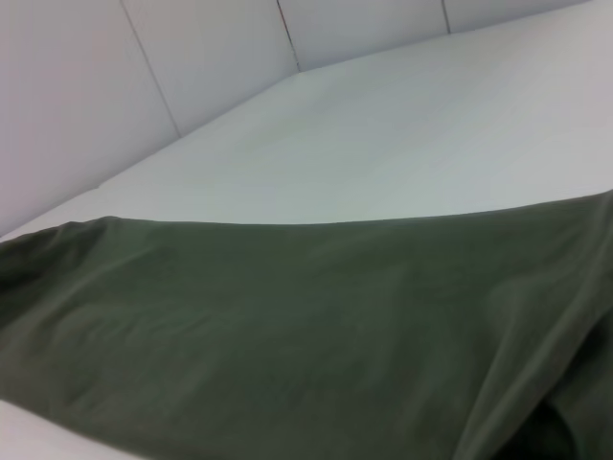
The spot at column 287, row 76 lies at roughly 1345 mm from the camera.
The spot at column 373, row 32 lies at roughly 1200 mm from the camera.
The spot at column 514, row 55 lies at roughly 799 mm from the camera.
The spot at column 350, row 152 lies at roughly 647 mm from the camera.
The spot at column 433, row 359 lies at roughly 280 mm from the camera.
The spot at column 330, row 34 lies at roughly 1262 mm from the camera.
